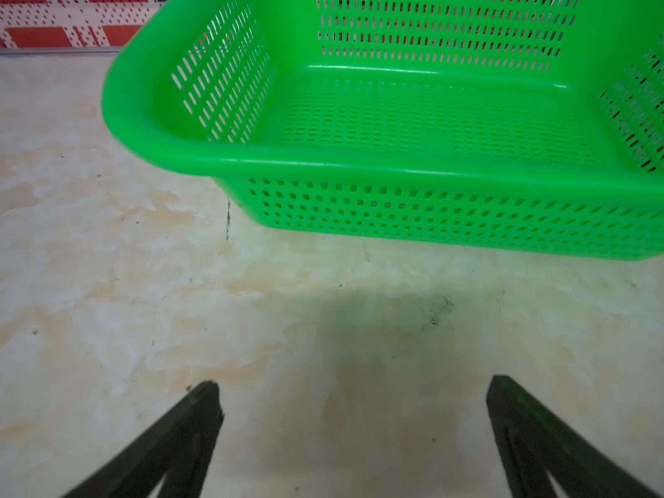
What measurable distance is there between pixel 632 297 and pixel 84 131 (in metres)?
0.454

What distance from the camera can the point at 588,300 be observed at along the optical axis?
0.171m

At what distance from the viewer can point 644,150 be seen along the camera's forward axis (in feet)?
0.667

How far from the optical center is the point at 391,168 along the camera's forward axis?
0.102 metres

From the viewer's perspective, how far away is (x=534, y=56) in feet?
0.852

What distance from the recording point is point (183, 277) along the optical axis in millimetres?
194

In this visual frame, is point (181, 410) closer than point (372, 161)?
Yes

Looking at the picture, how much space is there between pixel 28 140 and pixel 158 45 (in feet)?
0.684

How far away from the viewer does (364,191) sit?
138mm

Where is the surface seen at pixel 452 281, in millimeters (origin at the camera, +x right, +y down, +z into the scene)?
(81, 21, 183)

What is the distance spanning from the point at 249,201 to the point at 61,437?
145mm

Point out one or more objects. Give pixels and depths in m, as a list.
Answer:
- green basket (381, 164): 0.102 m

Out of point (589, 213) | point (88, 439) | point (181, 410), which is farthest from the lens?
point (88, 439)

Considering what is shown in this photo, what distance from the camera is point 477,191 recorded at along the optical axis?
0.103 m

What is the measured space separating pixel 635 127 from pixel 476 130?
0.125m

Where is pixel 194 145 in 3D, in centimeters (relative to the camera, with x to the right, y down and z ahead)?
(-5.2, -3.7, 11.1)

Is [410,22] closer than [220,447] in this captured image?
No

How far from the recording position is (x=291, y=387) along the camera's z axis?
158 millimetres
